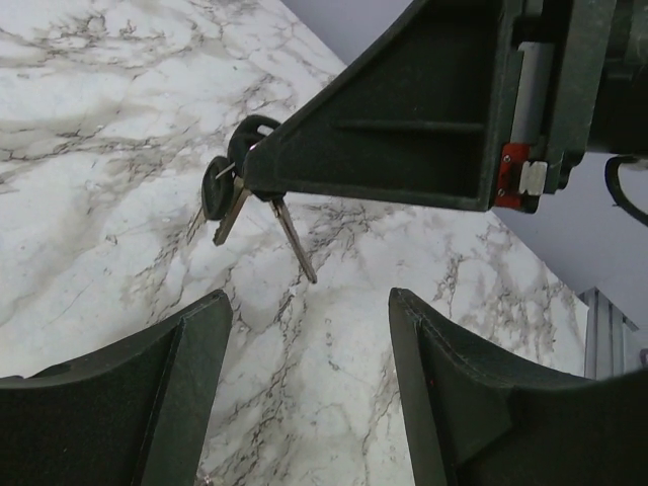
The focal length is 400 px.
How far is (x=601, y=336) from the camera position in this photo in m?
0.55

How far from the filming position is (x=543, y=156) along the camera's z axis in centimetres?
11.2

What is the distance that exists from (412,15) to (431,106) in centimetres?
2.7

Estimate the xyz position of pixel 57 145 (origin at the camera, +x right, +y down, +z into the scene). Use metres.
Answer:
(-0.191, -0.073, 0.277)

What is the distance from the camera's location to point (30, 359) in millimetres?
203

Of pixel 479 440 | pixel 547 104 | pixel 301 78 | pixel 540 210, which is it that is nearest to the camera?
pixel 479 440

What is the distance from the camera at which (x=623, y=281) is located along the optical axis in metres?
0.58

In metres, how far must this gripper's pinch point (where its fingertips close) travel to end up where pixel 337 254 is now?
0.22

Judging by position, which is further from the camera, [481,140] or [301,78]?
[301,78]

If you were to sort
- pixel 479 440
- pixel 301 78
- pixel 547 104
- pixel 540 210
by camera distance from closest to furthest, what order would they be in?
pixel 479 440 → pixel 547 104 → pixel 301 78 → pixel 540 210

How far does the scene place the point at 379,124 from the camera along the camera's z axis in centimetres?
12.6

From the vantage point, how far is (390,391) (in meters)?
0.31

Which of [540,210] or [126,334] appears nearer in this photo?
[126,334]

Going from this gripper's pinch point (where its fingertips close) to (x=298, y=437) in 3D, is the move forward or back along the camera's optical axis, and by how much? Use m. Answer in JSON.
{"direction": "forward", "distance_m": 0.104}

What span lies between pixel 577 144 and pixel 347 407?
234 millimetres

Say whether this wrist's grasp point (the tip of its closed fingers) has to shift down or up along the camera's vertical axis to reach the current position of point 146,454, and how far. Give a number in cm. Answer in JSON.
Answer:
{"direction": "down", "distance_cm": 2.4}

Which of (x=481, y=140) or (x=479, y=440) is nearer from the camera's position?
(x=479, y=440)

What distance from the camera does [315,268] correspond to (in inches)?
13.39

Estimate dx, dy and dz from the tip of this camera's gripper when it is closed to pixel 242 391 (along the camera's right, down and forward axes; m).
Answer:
(-0.047, 0.072, 0.102)

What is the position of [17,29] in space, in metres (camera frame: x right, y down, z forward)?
(-0.247, -0.174, 0.315)

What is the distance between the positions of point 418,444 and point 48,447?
85 millimetres

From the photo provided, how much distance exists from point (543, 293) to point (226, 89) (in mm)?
471

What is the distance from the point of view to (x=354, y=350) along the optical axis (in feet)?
1.03

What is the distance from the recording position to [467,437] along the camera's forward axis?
7.1 cm

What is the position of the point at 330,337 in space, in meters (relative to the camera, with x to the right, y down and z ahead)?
(0.002, 0.069, 0.309)

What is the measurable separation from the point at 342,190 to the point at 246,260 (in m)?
0.19

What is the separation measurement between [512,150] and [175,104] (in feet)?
1.07
